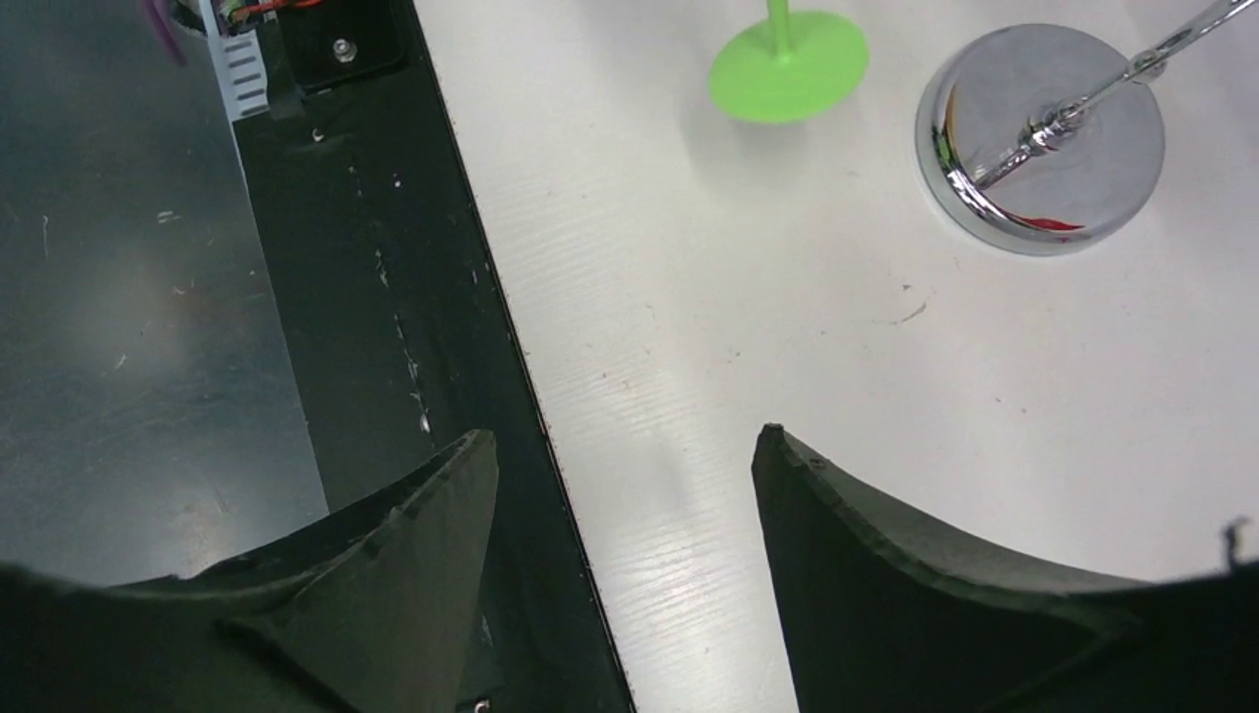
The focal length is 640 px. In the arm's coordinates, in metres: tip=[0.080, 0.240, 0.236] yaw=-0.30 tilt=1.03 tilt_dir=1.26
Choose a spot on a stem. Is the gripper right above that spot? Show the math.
Stem: at (780, 43)
Spot straight below the gripper: (623, 450)
Gap right in the image ~ 0.074 m
Gap up in the image ~ 0.190 m
Image right, in the arm's axes = (cos(yaw), sin(yaw)) = (cos(-0.30), sin(-0.30)) = (0.955, -0.296)
Image up, in the arm's axes = (-sin(yaw), cos(yaw)) = (0.296, 0.955)
Move = gap right * image right + gap up * image up = 0.074 * (0.955, -0.296) + 0.190 * (0.296, 0.955) = (0.127, 0.160) m
New position = tip + move = (0.080, 0.240) + (0.127, 0.160) = (0.207, 0.400) m
Length of the move = sqrt(0.127**2 + 0.160**2) = 0.204 m
Lined up (within 0.02 m)? 0.204 >= 0.02, so no
